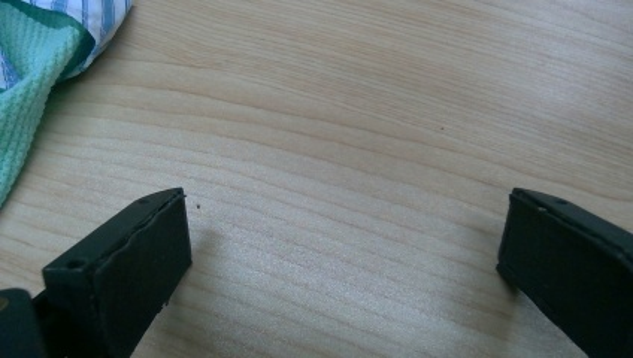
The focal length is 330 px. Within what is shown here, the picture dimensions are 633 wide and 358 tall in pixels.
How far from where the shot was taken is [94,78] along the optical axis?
0.13m

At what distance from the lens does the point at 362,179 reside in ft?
0.35

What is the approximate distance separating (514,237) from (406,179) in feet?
0.12

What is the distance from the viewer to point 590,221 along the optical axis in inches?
2.52

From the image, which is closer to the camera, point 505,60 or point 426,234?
point 426,234

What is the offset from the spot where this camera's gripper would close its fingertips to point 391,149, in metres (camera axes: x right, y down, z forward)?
(0.018, -0.017, 0.000)

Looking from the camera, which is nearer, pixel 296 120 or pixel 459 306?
pixel 459 306

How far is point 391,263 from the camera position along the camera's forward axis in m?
0.10

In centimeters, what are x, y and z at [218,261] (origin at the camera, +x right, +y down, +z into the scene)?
(-2.9, 2.5, 9.5)

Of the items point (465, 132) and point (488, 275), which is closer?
point (488, 275)

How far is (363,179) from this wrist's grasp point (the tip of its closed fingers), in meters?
0.01

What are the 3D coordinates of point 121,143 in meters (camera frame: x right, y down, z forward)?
(-0.069, -0.012, 0.114)

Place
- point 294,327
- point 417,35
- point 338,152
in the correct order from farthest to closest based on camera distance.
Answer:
1. point 417,35
2. point 338,152
3. point 294,327

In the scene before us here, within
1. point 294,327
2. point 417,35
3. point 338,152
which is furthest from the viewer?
point 417,35

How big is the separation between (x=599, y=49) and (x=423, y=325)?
0.452 feet

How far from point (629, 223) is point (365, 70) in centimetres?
10.1

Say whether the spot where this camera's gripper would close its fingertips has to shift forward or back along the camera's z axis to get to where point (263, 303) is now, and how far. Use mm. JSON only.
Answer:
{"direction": "back", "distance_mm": 22}

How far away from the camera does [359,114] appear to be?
12.0 cm

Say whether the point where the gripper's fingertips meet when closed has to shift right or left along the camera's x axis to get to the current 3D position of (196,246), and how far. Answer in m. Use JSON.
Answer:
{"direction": "left", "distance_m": 0.045}

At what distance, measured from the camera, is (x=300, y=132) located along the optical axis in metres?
0.12

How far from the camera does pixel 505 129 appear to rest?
0.12 meters

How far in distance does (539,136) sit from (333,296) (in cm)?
9.2

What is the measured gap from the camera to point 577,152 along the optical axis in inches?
4.41

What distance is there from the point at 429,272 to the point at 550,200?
3.7 cm

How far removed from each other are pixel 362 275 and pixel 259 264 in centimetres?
3.0

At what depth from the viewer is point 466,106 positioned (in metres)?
0.12

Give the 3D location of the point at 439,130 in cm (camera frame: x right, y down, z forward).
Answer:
(4.4, -1.7, 11.6)
